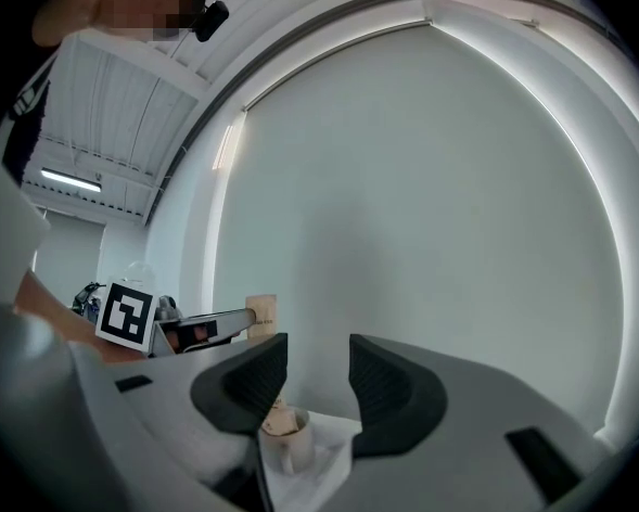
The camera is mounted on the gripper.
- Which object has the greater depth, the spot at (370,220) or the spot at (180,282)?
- The spot at (180,282).
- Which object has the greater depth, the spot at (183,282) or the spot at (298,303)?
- The spot at (183,282).
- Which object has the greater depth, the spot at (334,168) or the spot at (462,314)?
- The spot at (334,168).
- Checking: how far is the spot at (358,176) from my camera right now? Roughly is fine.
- 0.46 m.
